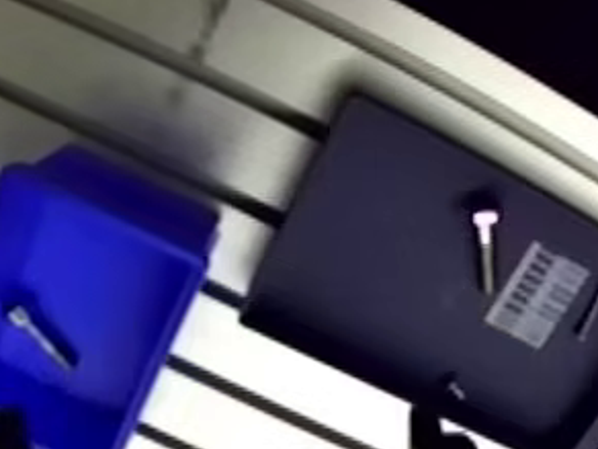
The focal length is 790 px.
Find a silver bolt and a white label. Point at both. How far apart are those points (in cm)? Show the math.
Silver bolt: at (484, 247), depth ≈ 38.1 cm
White label: at (545, 294), depth ≈ 40.2 cm
Gap across the image ≈ 4.2 cm
Depth gap = 40.2 - 38.1 = 2.1 cm
Distance = sqrt(gap across the image^2 + depth gap^2) = sqrt(4.2^2 + 2.1^2) = 4.7 cm
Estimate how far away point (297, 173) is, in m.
0.384
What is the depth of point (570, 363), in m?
0.420
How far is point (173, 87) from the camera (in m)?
0.365
